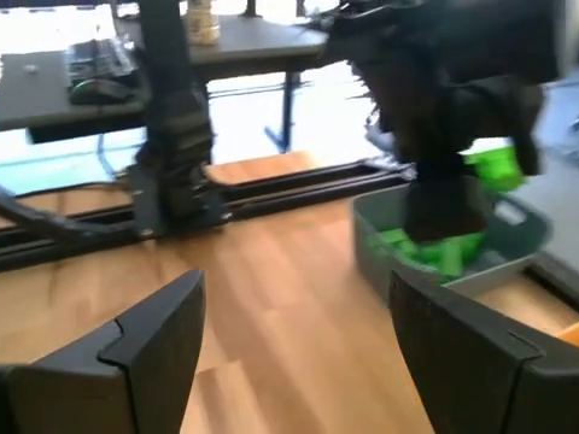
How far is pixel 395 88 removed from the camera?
0.310 metres

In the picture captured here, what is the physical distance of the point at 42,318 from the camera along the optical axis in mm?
401

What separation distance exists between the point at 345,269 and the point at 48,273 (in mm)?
368

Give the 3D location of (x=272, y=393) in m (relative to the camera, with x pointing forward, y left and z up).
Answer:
(0.349, 0.016, -0.159)

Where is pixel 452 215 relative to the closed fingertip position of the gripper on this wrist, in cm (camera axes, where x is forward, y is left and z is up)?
(22.6, -13.3, 2.0)

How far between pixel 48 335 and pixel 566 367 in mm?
444

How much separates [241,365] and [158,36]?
0.348m

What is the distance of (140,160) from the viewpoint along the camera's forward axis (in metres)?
0.493

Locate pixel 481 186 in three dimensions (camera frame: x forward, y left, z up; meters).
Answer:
(0.335, -0.160, 0.026)

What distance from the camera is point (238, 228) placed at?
555 millimetres

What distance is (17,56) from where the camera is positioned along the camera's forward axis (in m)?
1.104

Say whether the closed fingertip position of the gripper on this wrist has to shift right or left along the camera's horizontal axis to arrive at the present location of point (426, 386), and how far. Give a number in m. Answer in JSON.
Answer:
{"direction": "right", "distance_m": 0.027}

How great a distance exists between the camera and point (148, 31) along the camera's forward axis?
1.301 ft

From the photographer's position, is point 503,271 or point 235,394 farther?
point 503,271

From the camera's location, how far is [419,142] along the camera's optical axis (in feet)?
1.143

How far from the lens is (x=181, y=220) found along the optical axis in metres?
0.522

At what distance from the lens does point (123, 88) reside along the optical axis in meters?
0.816

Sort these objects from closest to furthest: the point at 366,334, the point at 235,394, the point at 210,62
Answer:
the point at 235,394
the point at 366,334
the point at 210,62

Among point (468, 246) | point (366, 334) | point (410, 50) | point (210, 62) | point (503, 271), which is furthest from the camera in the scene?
point (210, 62)

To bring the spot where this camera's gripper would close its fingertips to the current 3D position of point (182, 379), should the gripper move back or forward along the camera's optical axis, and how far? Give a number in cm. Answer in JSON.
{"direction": "back", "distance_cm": 2.5}

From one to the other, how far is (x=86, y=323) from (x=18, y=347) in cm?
6.4

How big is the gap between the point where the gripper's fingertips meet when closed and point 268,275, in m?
0.374

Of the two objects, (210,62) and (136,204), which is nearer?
(136,204)

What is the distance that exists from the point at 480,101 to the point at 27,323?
1.603 ft

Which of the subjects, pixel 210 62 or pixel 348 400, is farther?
pixel 210 62

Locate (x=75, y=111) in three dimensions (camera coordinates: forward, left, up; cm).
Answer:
(76.2, 43.5, 21.5)

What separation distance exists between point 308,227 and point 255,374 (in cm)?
24.9
